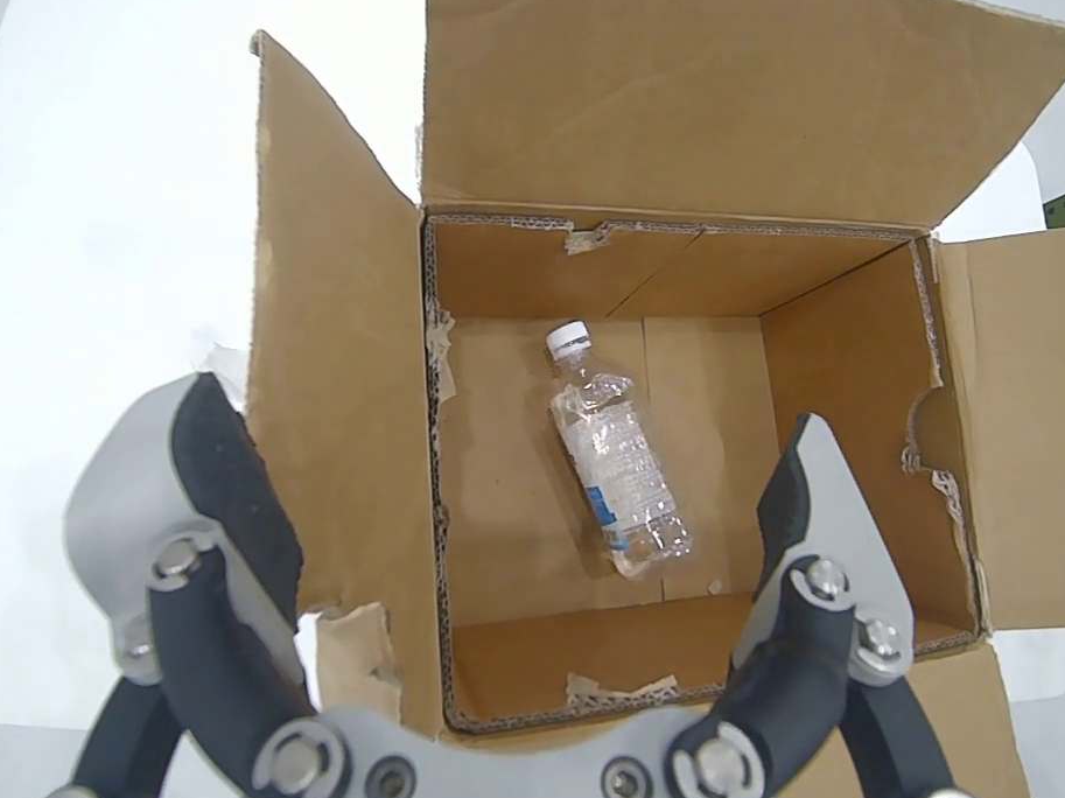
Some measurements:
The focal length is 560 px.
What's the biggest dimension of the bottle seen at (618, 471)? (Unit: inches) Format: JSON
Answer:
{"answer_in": 7.1}
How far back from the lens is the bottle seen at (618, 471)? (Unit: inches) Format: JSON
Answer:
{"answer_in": 15.1}
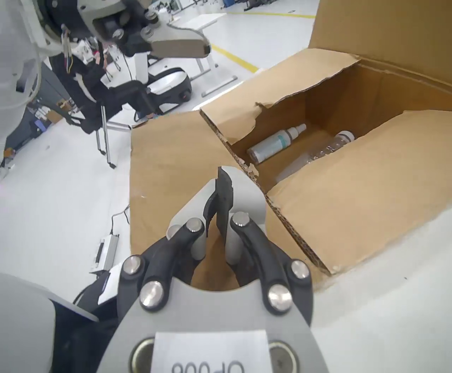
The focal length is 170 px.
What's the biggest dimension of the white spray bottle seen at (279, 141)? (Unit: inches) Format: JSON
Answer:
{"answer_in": 5.6}
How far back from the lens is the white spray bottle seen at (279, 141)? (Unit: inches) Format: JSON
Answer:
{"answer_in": 14.1}
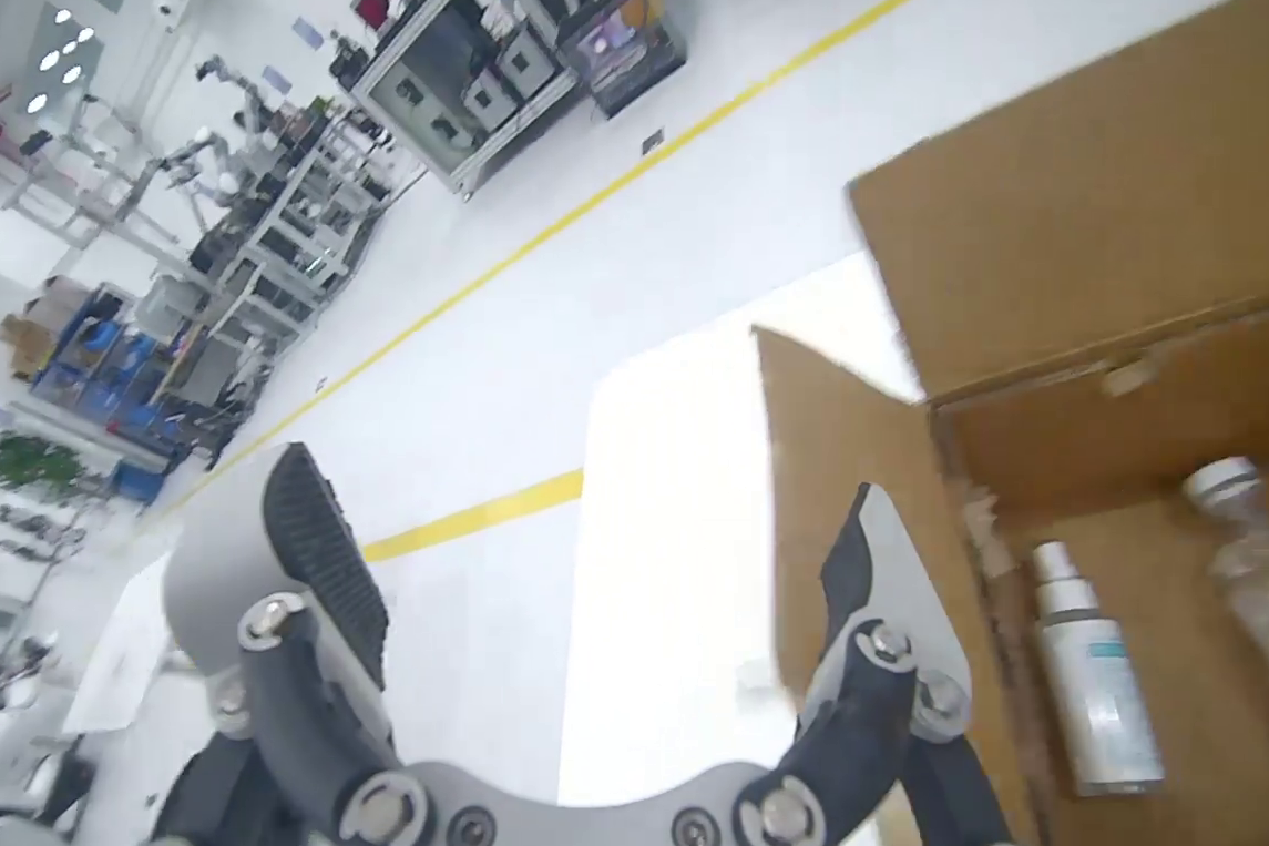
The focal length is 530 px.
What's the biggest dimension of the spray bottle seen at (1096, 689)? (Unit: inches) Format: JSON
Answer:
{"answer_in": 5.6}
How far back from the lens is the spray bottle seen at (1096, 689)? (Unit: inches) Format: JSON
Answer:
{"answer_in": 10.4}
